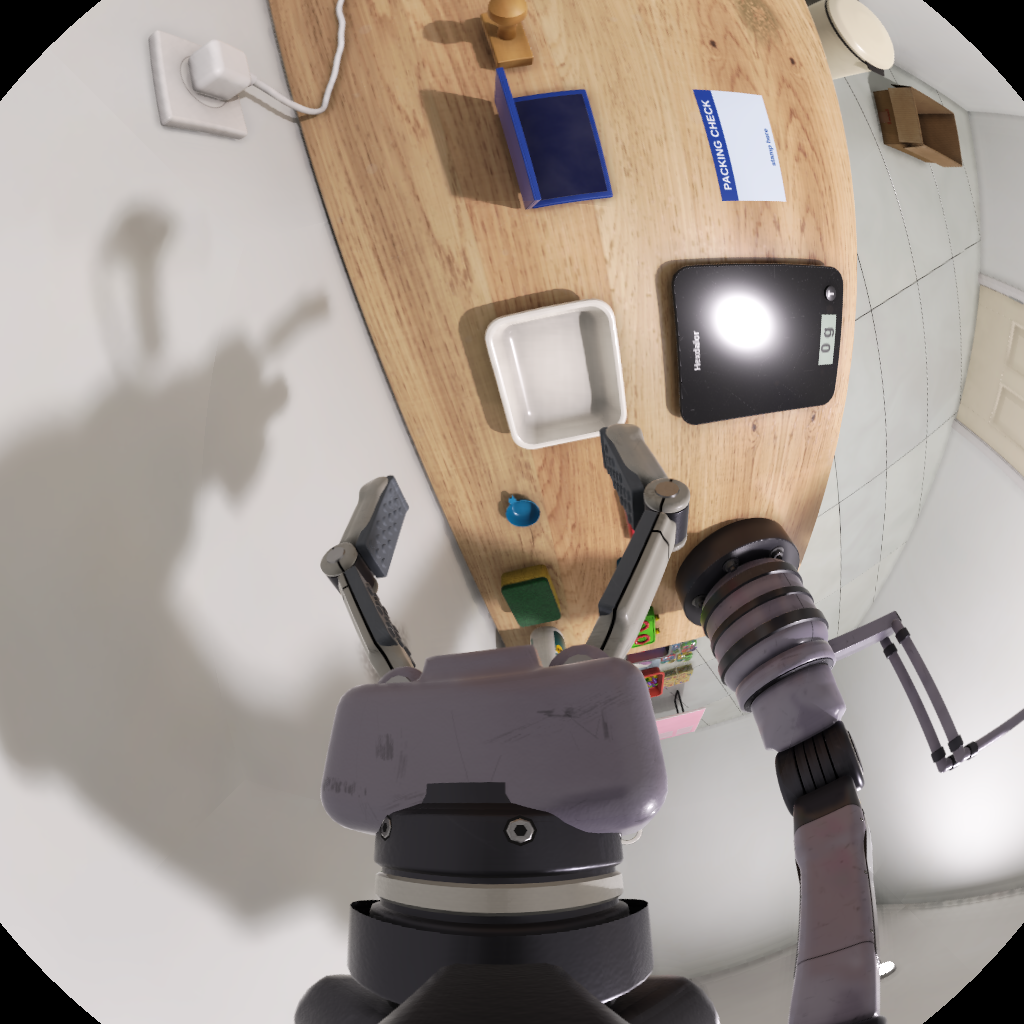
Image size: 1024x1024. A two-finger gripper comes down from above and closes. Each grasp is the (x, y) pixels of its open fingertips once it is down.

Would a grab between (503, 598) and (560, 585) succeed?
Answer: Yes

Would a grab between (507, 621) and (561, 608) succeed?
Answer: No

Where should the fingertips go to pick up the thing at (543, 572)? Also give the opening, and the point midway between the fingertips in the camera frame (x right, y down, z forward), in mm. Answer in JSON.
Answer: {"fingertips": [[498, 589], [556, 571]], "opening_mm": 87, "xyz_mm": [21, 95, 545]}

